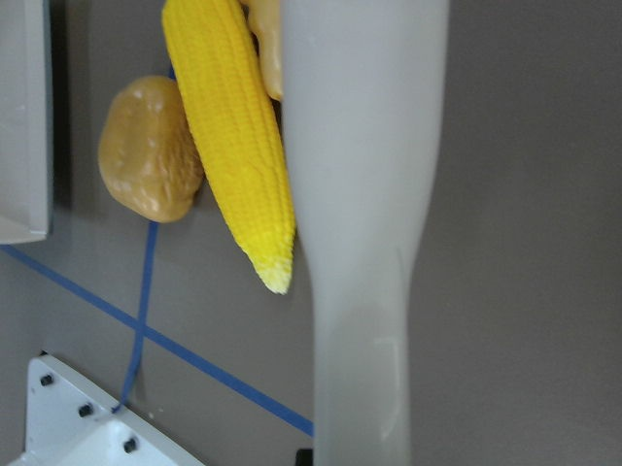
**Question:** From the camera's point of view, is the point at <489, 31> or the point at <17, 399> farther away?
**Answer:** The point at <17, 399>

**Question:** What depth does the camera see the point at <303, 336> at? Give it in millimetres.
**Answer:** 287 mm

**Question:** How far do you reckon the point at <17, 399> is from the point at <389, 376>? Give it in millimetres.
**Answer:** 506 mm

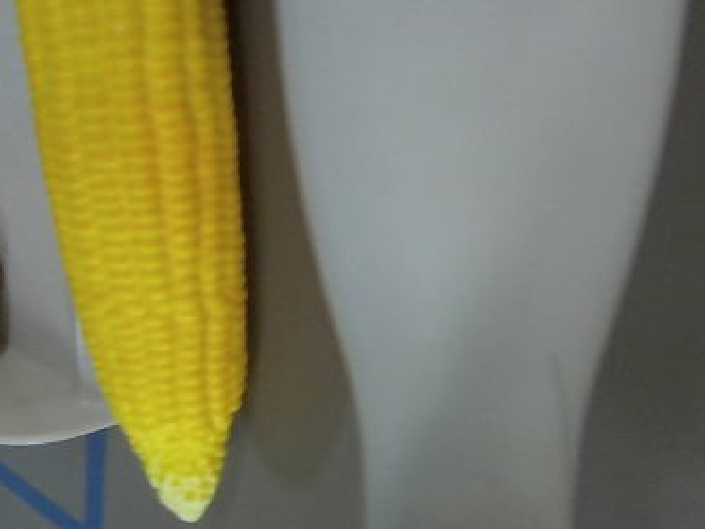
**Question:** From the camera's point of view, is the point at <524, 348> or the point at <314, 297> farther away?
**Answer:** The point at <314, 297>

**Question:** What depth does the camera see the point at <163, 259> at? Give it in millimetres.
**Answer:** 219 mm

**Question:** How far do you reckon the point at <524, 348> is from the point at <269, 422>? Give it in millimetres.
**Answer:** 109 mm

